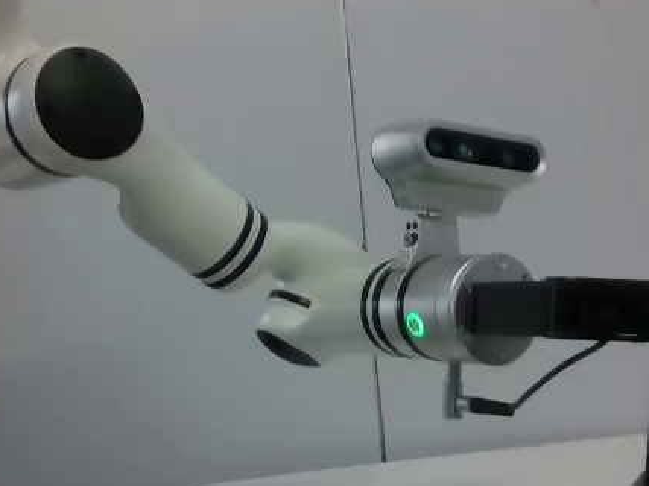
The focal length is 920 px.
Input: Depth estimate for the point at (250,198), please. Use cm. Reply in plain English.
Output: The point at (250,198) sits 87.8 cm from the camera.
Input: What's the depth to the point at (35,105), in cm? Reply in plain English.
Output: The point at (35,105) sits 46.4 cm from the camera.
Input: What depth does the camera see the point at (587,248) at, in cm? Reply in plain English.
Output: The distance from the camera to the point at (587,248) is 90.3 cm.
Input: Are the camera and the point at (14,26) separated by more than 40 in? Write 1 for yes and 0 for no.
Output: 0
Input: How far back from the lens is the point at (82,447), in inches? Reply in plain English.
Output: From where the picture was taken, the point at (82,447) is about 34.9 in away.
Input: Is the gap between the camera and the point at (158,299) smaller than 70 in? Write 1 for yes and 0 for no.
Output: 1
